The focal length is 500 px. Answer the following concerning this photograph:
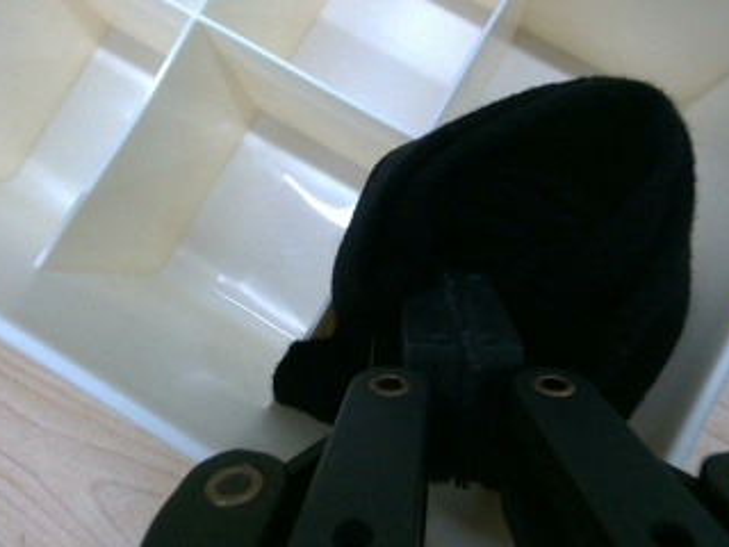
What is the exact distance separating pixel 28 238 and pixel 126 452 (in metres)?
0.068

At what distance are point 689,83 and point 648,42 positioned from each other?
0.017 m

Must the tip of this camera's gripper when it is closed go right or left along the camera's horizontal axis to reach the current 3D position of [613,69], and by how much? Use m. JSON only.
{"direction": "right", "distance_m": 0.057}

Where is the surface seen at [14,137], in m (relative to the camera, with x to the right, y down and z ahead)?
(-0.105, -0.041, 0.155)

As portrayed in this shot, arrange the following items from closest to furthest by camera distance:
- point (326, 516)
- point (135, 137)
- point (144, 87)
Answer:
1. point (326, 516)
2. point (135, 137)
3. point (144, 87)

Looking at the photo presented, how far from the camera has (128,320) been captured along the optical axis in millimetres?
110

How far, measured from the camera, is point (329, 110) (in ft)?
0.386

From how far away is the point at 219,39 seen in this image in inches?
4.46

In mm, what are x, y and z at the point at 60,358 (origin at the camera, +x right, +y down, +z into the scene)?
(-45, 13, 77)

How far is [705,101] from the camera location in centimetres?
12.9

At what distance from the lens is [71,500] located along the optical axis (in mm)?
153

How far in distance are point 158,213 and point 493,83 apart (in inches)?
4.14

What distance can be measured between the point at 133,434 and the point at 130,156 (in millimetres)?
86

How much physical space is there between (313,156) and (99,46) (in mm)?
78

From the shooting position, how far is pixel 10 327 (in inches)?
3.06

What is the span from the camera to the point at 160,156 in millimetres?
124

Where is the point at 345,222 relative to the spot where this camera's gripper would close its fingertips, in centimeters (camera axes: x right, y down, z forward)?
(-2.2, -2.2, 4.1)

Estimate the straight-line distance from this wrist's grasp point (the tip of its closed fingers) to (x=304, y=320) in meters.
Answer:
0.053

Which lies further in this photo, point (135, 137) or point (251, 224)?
point (251, 224)

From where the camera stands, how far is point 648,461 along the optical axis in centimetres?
5.3

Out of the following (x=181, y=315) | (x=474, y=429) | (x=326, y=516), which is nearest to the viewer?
(x=326, y=516)

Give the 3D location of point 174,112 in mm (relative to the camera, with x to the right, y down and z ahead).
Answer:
(-45, -38, 120)

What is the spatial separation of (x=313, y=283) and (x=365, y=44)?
76mm

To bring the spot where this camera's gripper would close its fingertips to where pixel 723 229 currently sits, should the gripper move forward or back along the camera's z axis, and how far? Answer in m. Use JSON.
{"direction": "back", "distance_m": 0.039}

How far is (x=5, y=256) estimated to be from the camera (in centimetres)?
10.6

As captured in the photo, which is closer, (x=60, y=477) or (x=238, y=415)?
(x=238, y=415)

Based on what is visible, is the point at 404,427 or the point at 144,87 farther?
the point at 144,87
